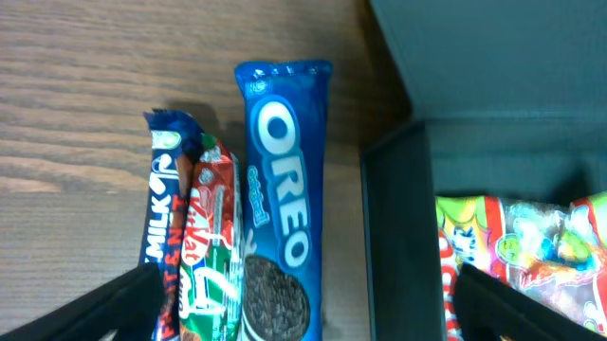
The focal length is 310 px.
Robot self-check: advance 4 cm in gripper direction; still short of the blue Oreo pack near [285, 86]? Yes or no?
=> yes
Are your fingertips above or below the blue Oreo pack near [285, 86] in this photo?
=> below
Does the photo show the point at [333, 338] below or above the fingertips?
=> below
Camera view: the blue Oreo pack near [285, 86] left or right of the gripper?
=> left
